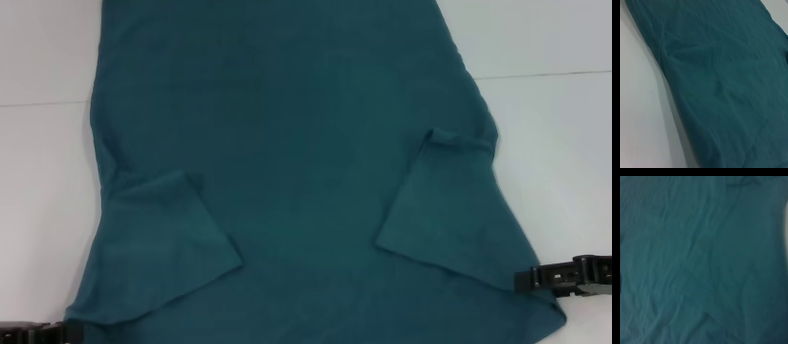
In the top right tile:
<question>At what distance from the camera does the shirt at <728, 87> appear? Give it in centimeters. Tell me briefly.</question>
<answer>The z-distance from the camera to the shirt at <728, 87> is 31.3 cm.</answer>
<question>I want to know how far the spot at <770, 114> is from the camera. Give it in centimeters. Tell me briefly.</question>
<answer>Seen from the camera, the spot at <770, 114> lies at a depth of 33.9 cm.</answer>
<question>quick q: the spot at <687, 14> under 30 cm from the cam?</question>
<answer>No</answer>
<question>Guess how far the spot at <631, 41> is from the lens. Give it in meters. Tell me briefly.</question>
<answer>The distance between the lens and the spot at <631, 41> is 0.263 m.</answer>
